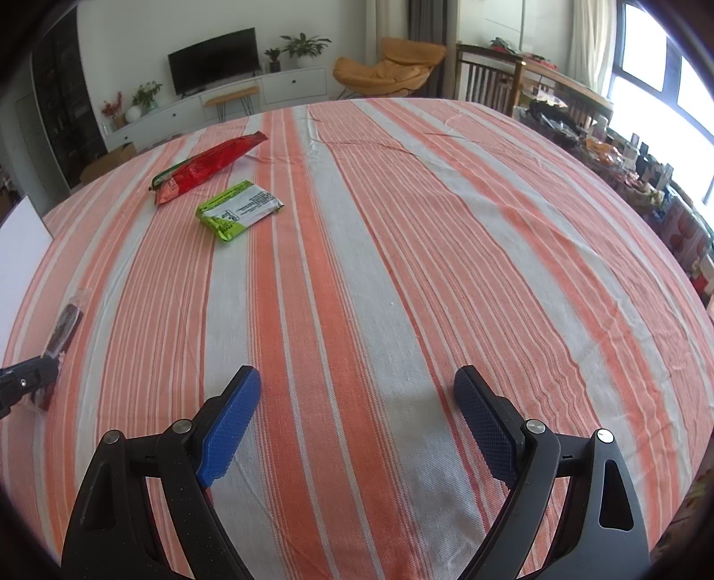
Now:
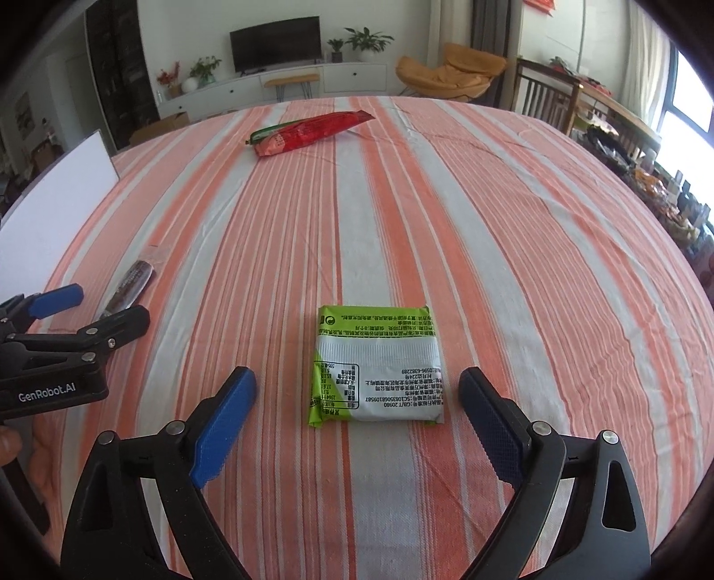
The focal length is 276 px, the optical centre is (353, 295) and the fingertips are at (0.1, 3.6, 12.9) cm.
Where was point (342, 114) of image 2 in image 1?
[233, 142]
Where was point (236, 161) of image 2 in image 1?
[140, 212]
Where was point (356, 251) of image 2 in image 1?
[221, 310]
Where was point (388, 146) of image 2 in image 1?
[282, 167]
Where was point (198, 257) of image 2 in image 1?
[100, 329]
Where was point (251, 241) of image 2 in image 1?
[137, 308]
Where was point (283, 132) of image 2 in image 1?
[176, 174]
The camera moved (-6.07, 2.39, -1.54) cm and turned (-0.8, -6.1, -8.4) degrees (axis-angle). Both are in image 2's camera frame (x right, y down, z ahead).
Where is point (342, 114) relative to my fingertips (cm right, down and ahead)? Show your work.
Same point in image 1: (233, 142)
Lens distortion: too large to triangulate
Depth by eye ≈ 25.2 cm
Right of the camera ≈ -1.2 cm
Down from the camera ≈ -19.5 cm
Offset = (right, down, depth) − fingertips = (-1.2, -19.5, 25.2) − (0.1, 3.6, 12.9) = (-1.3, -23.1, 12.3) cm
Is that point where the fingertips would close? no
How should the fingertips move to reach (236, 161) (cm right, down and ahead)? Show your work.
Same point in image 1: (140, 212)
Lens distortion: too large to triangulate
Depth by eye ≈ 25.8 cm
Right of the camera ≈ -12.9 cm
Down from the camera ≈ -14.7 cm
Offset = (right, down, depth) − fingertips = (-12.9, -14.7, 25.8) − (0.1, 3.6, 12.9) = (-13.0, -18.3, 12.9) cm
Is that point where the fingertips would close? no
